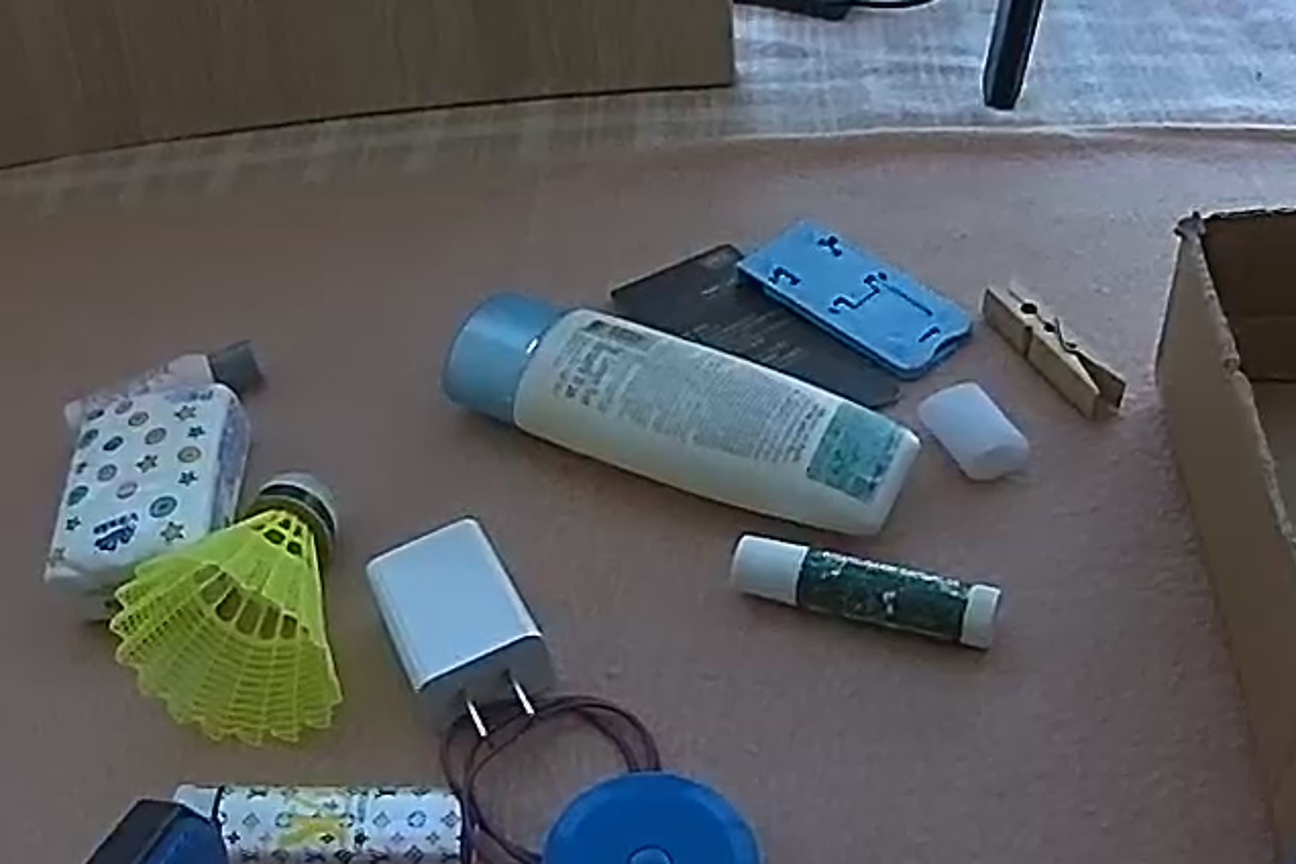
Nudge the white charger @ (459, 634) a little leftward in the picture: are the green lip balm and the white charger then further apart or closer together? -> further apart
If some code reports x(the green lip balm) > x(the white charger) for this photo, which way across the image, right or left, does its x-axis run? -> right
